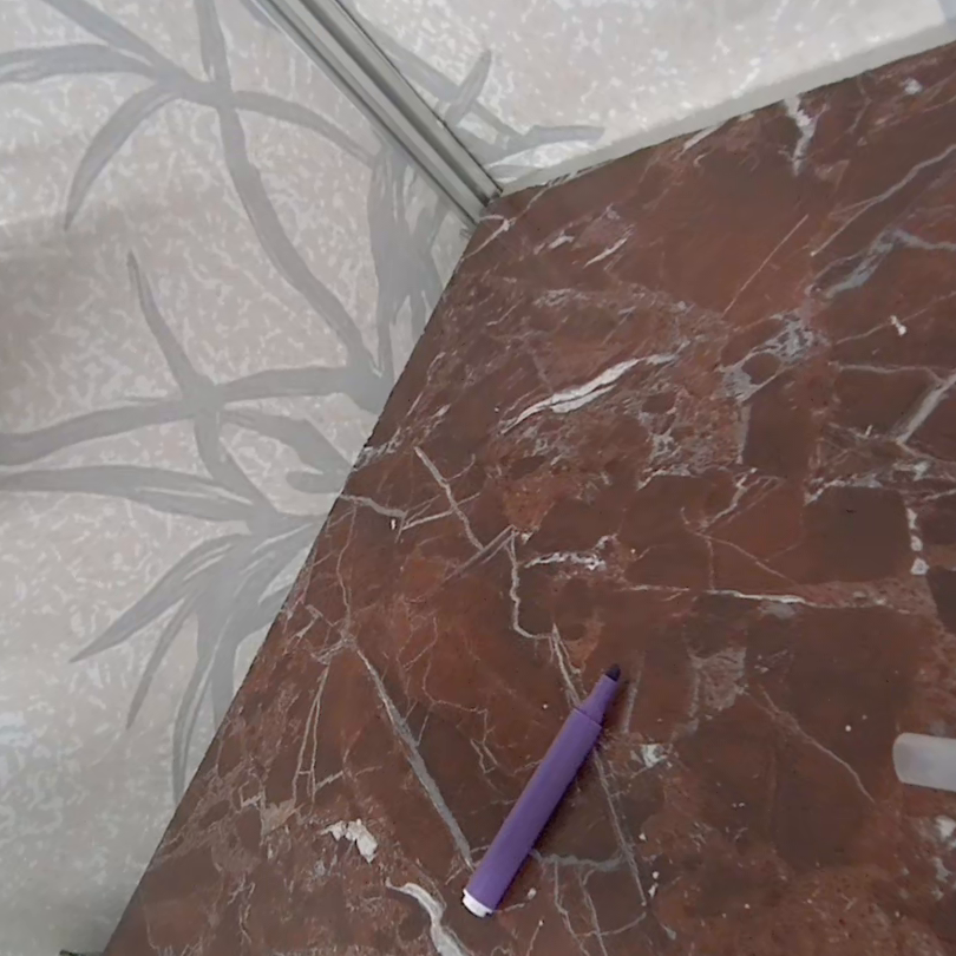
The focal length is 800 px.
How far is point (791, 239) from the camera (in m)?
0.41
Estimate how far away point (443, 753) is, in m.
0.44
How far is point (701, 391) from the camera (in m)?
0.41
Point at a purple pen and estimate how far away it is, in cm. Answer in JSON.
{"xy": [537, 803], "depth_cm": 36.3}
